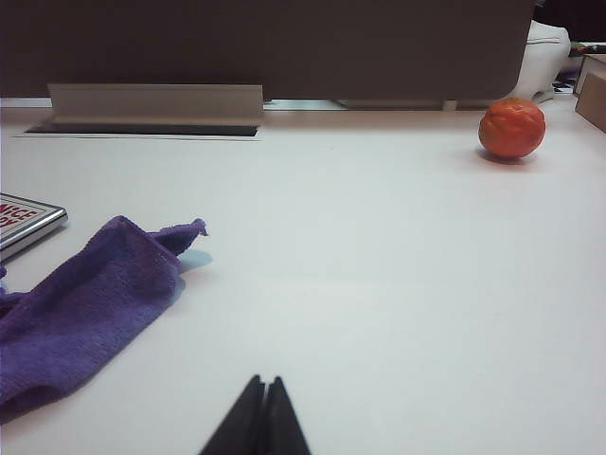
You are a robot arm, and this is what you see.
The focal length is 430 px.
The image puts the spot at (x=102, y=406) at a depth of 25.9 cm.
Out of the orange ball at (x=510, y=127) and the spot at (x=169, y=391), closest to the camera is the spot at (x=169, y=391).
Measured from the camera, the closer of the spot at (x=61, y=150) and the spot at (x=58, y=291) is the spot at (x=58, y=291).
From where the picture was taken, the spot at (x=11, y=437) is about 24.1 cm away.
The image puts the spot at (x=189, y=59) at a depth of 71.5 cm.
From the spot at (x=102, y=406) to the orange ball at (x=510, y=127) it is 51.0 cm.
Measured from the camera, the spot at (x=34, y=229) is 40.2 cm away.
